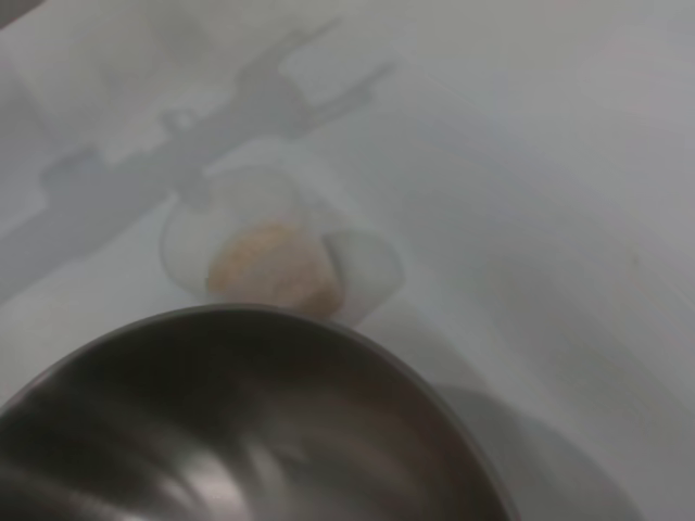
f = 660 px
> How far does the camera sit from the spot at (678,313) (cm)? Format: JSON
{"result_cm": 30.1}
> What is the true 3D distance from the spot at (589,405) to the spot at (475,417) (cm)? Format: JSON
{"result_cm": 4.9}
> Compute the norm of the vector from the spot at (416,179) to the spot at (15,344). (Unit: cm) Format: JSON
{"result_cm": 24.8}
> If you measured straight from the spot at (421,295) to the spot at (316,179) with a ruler, what would you get (cm)? Format: JSON
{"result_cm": 10.5}
> how far away is the spot at (589,405) from the camera in this shot
(Unit: cm) Format: JSON
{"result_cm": 29.0}
> From the camera, how far is the spot at (475,417) (cm)? Format: JSON
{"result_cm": 29.9}
> Depth reading at the spot at (416,179) (cm)? Format: JSON
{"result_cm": 37.6}
> Can you tell how far the spot at (421,295) is from the camera (cm)? Format: JSON
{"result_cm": 33.7}
